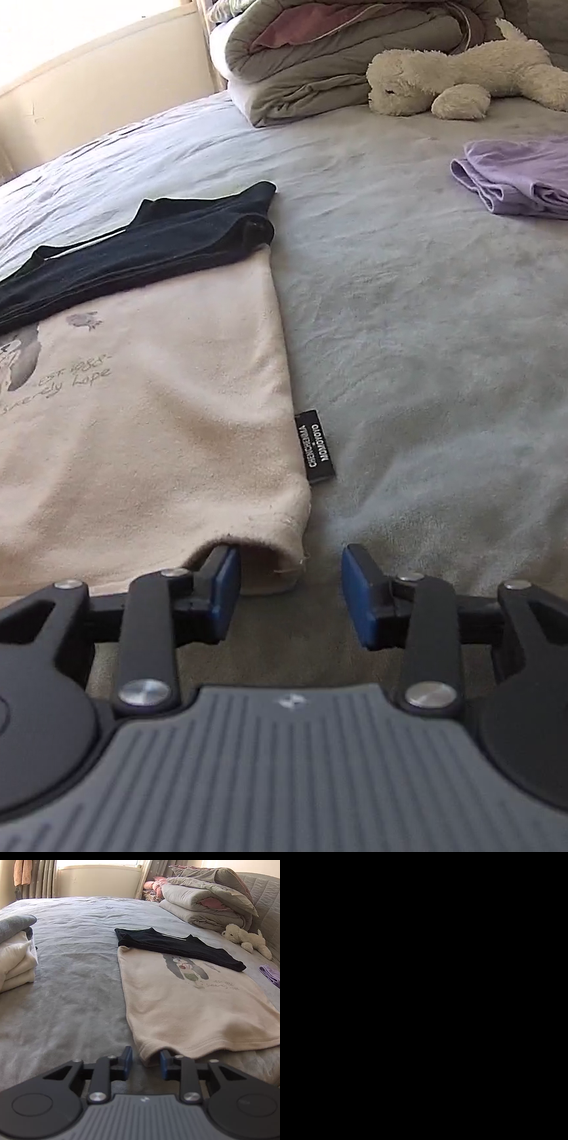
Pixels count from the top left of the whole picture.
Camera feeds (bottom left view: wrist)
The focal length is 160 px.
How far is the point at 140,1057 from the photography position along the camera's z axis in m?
0.156

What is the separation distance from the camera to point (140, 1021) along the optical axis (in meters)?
0.195

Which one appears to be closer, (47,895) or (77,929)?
(77,929)

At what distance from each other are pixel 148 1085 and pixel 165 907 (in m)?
1.288

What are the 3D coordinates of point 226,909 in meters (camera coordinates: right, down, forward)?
(0.529, -0.576, 0.786)

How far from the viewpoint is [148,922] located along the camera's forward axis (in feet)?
2.102

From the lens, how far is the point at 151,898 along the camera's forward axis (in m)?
1.856

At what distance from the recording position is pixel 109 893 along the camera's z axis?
6.963 feet

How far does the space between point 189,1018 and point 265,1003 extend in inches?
9.79

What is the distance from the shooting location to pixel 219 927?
2.823 feet

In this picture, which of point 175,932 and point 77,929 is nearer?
point 77,929

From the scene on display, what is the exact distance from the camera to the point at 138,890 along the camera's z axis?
6.728ft

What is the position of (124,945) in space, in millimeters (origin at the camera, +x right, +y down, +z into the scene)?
(-36, -129, 366)

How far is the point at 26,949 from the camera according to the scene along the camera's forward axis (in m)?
0.220

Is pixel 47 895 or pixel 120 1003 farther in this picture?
pixel 47 895

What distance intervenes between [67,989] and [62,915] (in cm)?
58.4

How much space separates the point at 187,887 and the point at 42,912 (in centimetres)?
93.6
